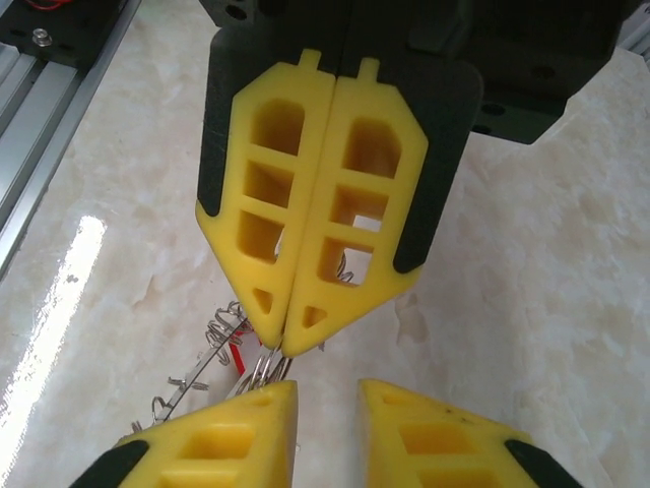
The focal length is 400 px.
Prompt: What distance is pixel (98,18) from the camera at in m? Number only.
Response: 0.338

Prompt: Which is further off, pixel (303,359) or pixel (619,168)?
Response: pixel (619,168)

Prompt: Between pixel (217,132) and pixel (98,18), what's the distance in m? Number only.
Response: 0.354

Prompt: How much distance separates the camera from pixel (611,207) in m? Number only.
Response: 0.450

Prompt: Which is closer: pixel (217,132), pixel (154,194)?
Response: pixel (217,132)

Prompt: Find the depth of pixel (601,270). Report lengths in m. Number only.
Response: 0.401

